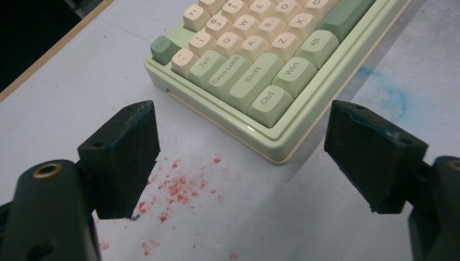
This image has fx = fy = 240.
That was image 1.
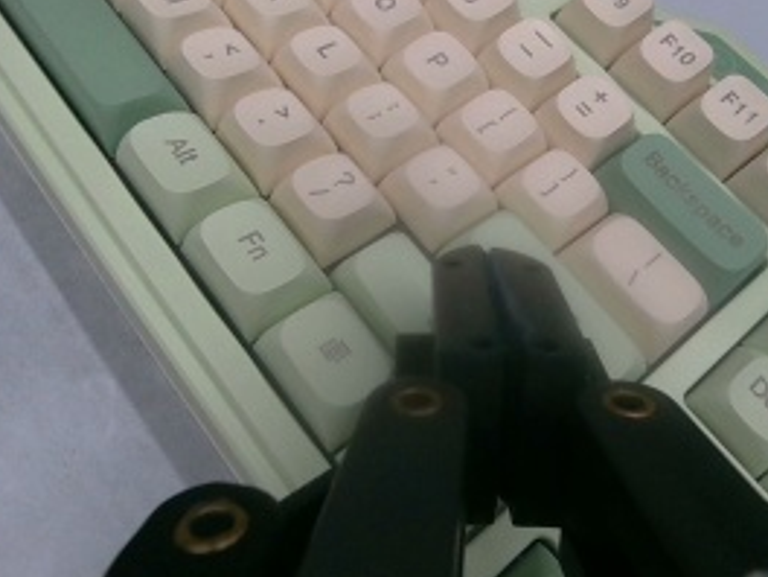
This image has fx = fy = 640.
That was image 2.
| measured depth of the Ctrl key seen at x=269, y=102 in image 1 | 0.130m |
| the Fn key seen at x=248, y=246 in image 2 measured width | 0.016m |
